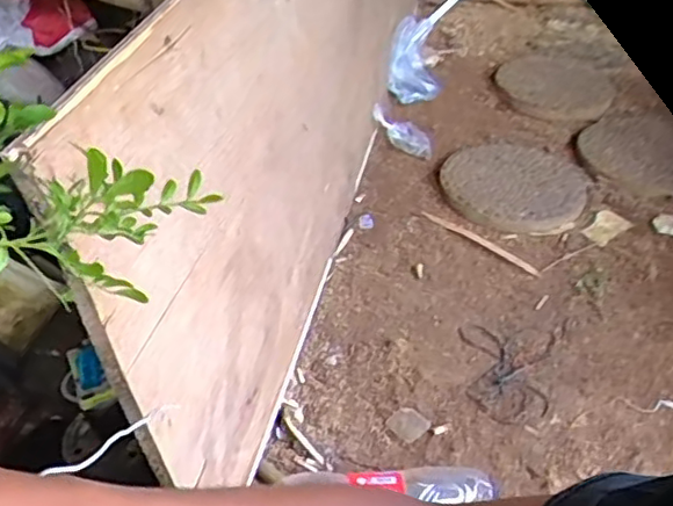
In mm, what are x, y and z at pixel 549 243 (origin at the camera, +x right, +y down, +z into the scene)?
(391, -18, 1284)

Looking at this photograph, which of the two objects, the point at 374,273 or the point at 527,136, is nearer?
the point at 374,273

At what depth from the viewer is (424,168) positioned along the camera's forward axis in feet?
4.84

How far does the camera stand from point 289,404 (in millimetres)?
1069

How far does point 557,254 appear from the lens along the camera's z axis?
127.0 cm

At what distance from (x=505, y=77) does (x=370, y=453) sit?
105.0 centimetres

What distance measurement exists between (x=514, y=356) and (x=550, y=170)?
0.49m

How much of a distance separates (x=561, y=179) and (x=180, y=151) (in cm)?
95.9

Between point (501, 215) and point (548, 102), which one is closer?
point (501, 215)

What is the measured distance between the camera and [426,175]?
1.45 meters

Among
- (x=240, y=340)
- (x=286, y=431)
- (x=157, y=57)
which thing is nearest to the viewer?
(x=157, y=57)

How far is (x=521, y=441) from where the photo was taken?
1.01 m

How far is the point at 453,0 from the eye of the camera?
6.744 ft

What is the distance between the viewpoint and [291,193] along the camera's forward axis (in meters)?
1.02

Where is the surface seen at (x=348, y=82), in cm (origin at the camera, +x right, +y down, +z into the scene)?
(2.3, -31.8, 131.0)

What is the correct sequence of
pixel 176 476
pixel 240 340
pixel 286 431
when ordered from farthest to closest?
pixel 286 431 → pixel 240 340 → pixel 176 476

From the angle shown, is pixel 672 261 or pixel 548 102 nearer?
pixel 672 261

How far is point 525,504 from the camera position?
0.39 metres

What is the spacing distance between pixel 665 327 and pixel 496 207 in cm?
37.7

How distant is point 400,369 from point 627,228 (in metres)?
0.54

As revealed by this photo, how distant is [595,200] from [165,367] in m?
0.98

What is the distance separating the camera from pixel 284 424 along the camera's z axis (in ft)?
3.43

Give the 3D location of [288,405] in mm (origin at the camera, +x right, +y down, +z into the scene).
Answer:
(-73, 233, 1066)
